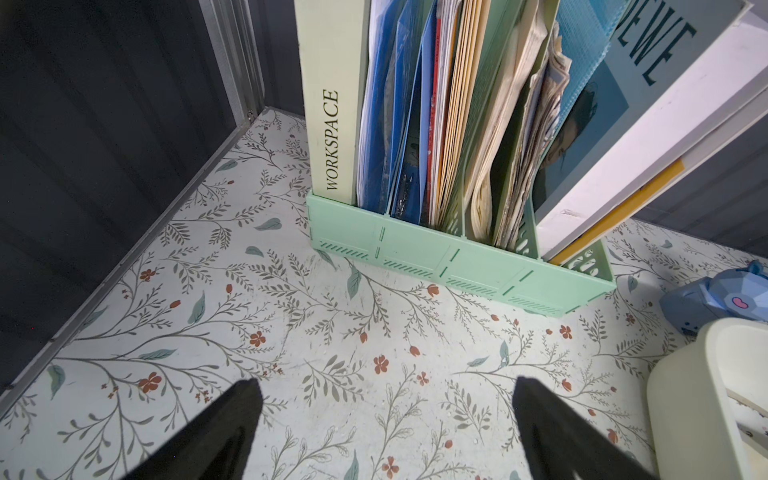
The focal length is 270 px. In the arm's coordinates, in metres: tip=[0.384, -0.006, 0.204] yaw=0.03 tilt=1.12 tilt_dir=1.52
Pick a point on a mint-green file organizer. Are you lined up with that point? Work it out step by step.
Mint-green file organizer: at (457, 257)
Going straight down, the gripper lands at: (349, 431)
Error right in the picture ≈ 0.099 m
Error up in the picture ≈ 0.141 m
Picture right, in the arm's axes = (cos(yaw), sin(yaw)) = (cos(0.03), sin(0.03)) = (1.000, 0.030)
Picture up, in the arm's axes = (-sin(yaw), cos(yaw)) = (-0.030, 1.000)
Move = error right × picture right + error up × picture up = 0.099 × (1.000, 0.030) + 0.141 × (-0.030, 1.000) = (0.095, 0.144) m
Target = tip + move = (0.384, -0.006) + (0.095, 0.144) = (0.479, 0.138) m
Length of the move = √(0.095² + 0.144²) = 0.173 m
Lined up (within 0.02 m)? 0.173 ≥ 0.02, so no
